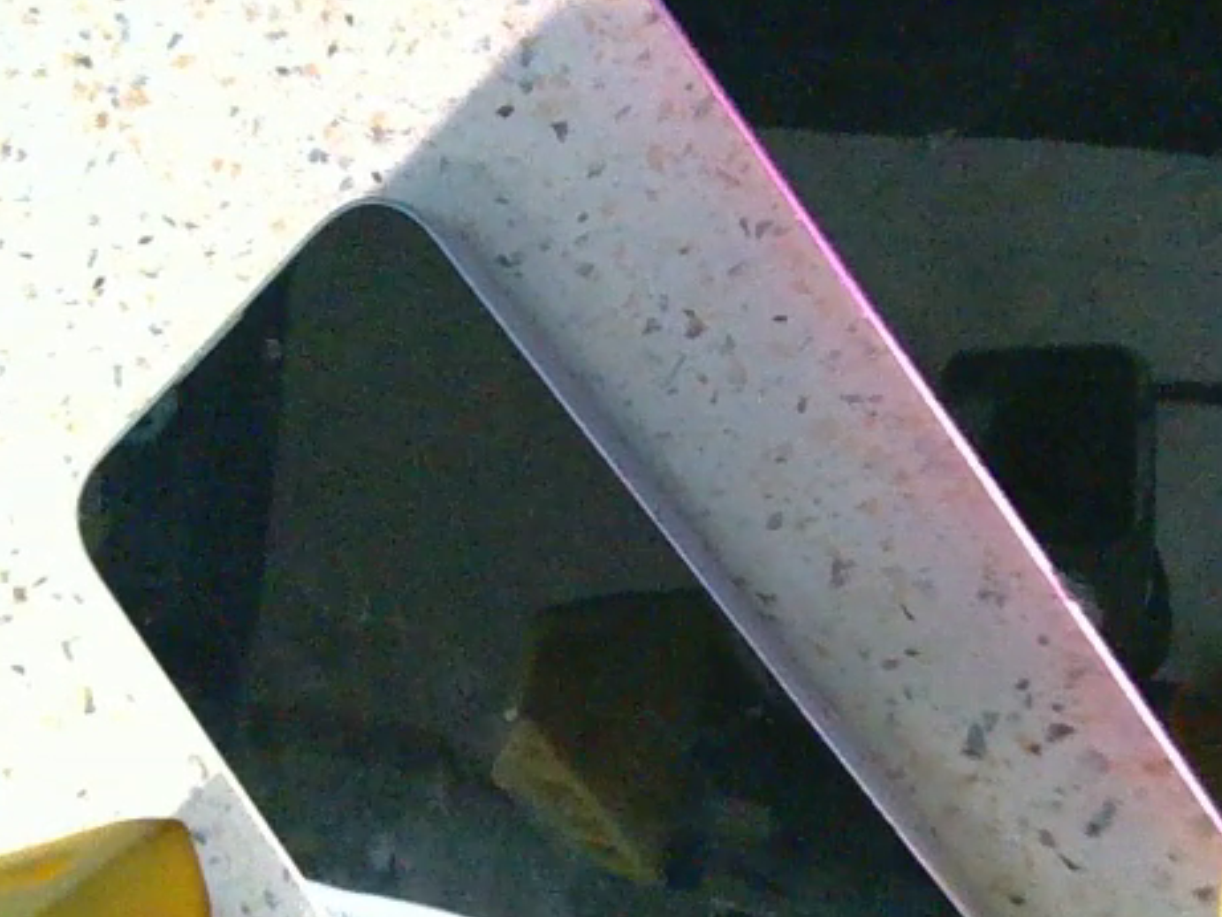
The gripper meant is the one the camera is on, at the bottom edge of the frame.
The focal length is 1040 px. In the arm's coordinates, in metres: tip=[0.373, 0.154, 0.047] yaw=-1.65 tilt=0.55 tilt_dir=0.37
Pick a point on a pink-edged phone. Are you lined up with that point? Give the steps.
Pink-edged phone: pixel (1170, 372)
Where the gripper would land: (775, 790)
Gap right in the picture ≈ 0.042 m
Gap up in the picture ≈ 0.047 m
Picture right, in the arm's axes = (cos(yaw), sin(yaw)) = (cos(-1.65), sin(-1.65)) = (-0.079, -0.997)
Picture up, in the arm's axes = (-sin(yaw), cos(yaw)) = (0.997, -0.079)
Move = gap right × picture right + gap up × picture up = 0.042 × (-0.079, -0.997) + 0.047 × (0.997, -0.079) = (0.044, -0.046) m
Goal = tip + move = (0.373, 0.154) + (0.044, -0.046) = (0.417, 0.108) m
Distance to move = √(0.044² + (-0.046)²) = 0.064 m
Lined up (within 0.02 m)? 0.064 ≥ 0.02, so no
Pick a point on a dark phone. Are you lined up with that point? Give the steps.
Dark phone: pixel (560, 716)
Where the gripper would land: (775, 790)
Gap right in the picture ≈ -0.028 m
Gap up in the picture ≈ 0.007 m
Picture right, in the arm's axes = (cos(yaw), sin(yaw)) = (cos(-1.65), sin(-1.65)) = (-0.079, -0.997)
Picture up, in the arm's axes = (-sin(yaw), cos(yaw)) = (0.997, -0.079)
Move = gap right × picture right + gap up × picture up = -0.028 × (-0.079, -0.997) + 0.007 × (0.997, -0.079) = (0.009, 0.027) m
Goal = tip + move = (0.373, 0.154) + (0.009, 0.027) = (0.382, 0.181) m
Distance to move = √(0.009² + 0.027²) = 0.028 m
Lined up (within 0.02 m)? 0.028 ≥ 0.02, so no
